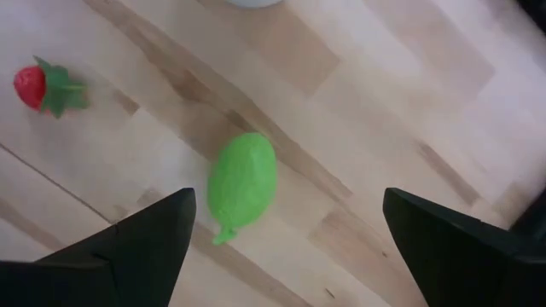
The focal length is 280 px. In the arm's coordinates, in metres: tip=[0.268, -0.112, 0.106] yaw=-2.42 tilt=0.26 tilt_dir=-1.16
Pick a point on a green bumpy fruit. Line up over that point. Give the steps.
Green bumpy fruit: at (243, 175)
Spot straight below the gripper: (273, 160)
Gap right in the picture ≈ -0.023 m
Gap up in the picture ≈ -0.004 m
Picture right, in the arm's axes = (cos(yaw), sin(yaw)) = (cos(-2.42), sin(-2.42)) = (-0.751, -0.661)
Picture up, in the arm's axes = (-sin(yaw), cos(yaw)) = (0.661, -0.751)
Move = gap right × picture right + gap up × picture up = -0.023 × (-0.751, -0.661) + (-0.004) × (0.661, -0.751) = (0.015, 0.018) m
Goal = tip + move = (0.268, -0.112) + (0.015, 0.018) = (0.283, -0.094) m
Distance to move = √(0.015² + 0.018²) = 0.023 m
Lined up to begin with (within 0.02 m)? 0.023 ≥ 0.02, so no
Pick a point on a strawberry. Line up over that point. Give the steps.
Strawberry: at (48, 90)
Spot straight below the gripper: (273, 160)
Gap right in the picture ≈ -0.150 m
Gap up in the picture ≈ 0.051 m
Picture right, in the arm's axes = (cos(yaw), sin(yaw)) = (cos(-2.42), sin(-2.42)) = (-0.751, -0.661)
Picture up, in the arm's axes = (-sin(yaw), cos(yaw)) = (0.661, -0.751)
Move = gap right × picture right + gap up × picture up = -0.150 × (-0.751, -0.661) + 0.051 × (0.661, -0.751) = (0.146, 0.061) m
Goal = tip + move = (0.268, -0.112) + (0.146, 0.061) = (0.414, -0.051) m
Distance to move = √(0.146² + 0.061²) = 0.158 m
Lined up to begin with (within 0.02 m)? 0.158 ≥ 0.02, so no
